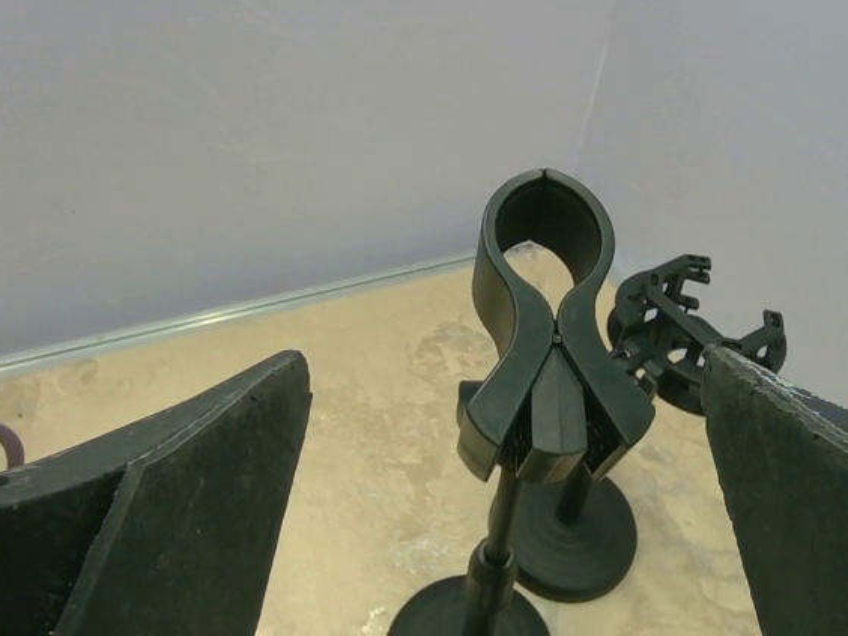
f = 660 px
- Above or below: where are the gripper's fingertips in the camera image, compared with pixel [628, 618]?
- above
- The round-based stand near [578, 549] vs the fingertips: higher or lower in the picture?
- lower
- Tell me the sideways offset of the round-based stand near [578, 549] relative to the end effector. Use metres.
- right: 0.052 metres
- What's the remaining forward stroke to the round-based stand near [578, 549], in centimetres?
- approx. 9.7 centimetres
